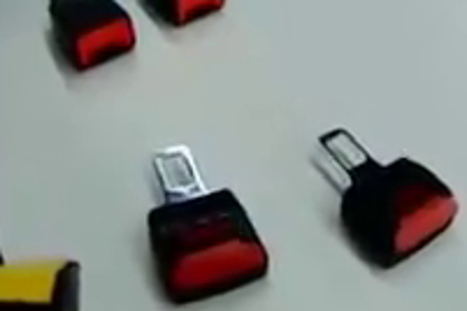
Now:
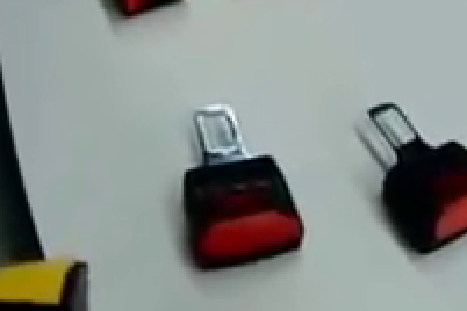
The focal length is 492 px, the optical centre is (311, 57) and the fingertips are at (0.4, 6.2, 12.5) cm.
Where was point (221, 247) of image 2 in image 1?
[191, 279]
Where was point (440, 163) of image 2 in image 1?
[393, 180]
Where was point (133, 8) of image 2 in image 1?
[85, 62]
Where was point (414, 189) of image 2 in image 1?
[371, 207]
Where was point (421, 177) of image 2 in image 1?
[377, 195]
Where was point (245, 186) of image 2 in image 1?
[207, 220]
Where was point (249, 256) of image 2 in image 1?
[219, 286]
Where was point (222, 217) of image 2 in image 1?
[188, 251]
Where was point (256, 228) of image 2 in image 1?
[222, 258]
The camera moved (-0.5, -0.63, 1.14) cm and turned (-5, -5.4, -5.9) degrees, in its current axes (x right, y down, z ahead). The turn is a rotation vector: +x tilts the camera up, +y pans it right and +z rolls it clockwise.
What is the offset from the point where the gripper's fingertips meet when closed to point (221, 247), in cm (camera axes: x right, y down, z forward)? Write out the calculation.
In image 1: (191, 279)
Lens distortion: too large to triangulate
Depth ≈ 20.0 cm
Right of the camera ≈ -3.9 cm
Down from the camera ≈ 8.2 cm
Offset = (right, down, depth) − fingertips = (-3.9, 8.2, 20.0) − (0.4, 6.2, 12.5) = (-4.3, 2.0, 7.5) cm
Is that point where the fingertips would close? no
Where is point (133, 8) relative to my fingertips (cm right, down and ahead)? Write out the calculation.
In image 1: (85, 62)
Lens distortion: too large to triangulate
Depth ≈ 30.9 cm
Right of the camera ≈ -11.8 cm
Down from the camera ≈ -3.3 cm
Offset = (right, down, depth) − fingertips = (-11.8, -3.3, 30.9) − (0.4, 6.2, 12.5) = (-12.2, -9.5, 18.4) cm
Is that point where the fingertips would close? no
